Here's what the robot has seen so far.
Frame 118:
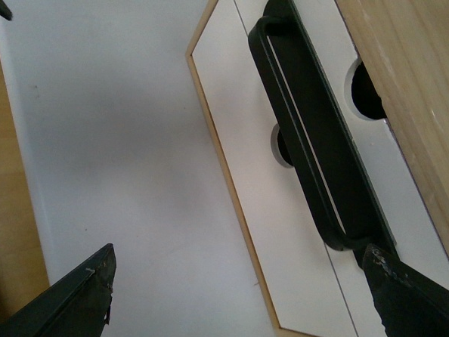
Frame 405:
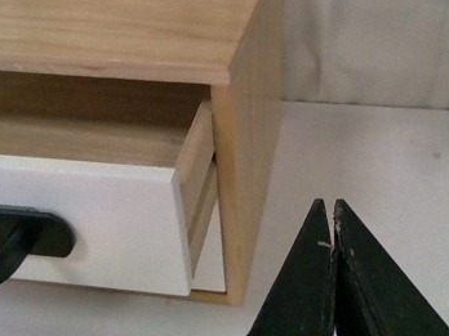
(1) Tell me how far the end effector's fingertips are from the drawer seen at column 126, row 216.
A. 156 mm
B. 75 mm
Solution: A
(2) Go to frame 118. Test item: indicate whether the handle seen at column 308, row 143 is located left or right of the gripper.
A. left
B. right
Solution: B
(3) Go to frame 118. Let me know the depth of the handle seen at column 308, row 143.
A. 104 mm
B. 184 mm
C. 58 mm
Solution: B
